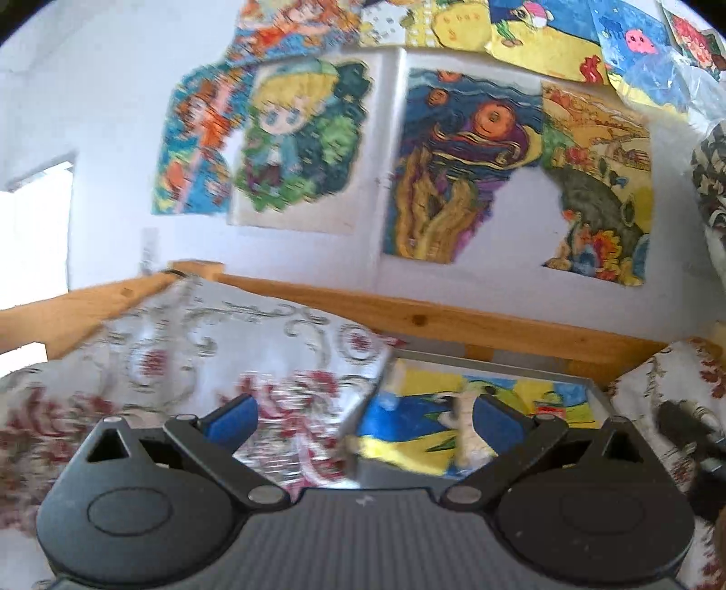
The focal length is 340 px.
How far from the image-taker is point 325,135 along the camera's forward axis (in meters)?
0.562

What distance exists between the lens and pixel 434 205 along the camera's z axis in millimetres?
554

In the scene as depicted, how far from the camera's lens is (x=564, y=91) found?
455 millimetres

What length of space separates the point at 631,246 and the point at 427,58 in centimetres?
53.1

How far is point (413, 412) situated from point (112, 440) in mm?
398

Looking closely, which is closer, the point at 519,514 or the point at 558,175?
the point at 519,514

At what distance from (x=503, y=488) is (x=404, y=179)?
1.855ft

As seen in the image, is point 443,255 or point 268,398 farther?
point 443,255

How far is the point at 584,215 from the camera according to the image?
501 millimetres

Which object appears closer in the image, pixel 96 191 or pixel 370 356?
pixel 370 356

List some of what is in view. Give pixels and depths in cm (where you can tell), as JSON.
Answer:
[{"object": "bar", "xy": [468, 427]}, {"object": "tray", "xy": [599, 395], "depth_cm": 43.6}]

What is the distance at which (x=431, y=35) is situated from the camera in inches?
18.32

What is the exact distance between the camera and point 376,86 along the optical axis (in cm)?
52.5

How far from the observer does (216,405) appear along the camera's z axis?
31.3 cm

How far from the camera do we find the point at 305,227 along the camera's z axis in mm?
604

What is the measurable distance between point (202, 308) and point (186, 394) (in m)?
0.138

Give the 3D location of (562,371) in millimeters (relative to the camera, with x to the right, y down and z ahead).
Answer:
(336, 97, 501)

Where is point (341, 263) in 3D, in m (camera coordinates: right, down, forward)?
(-0.045, -0.092, 0.605)
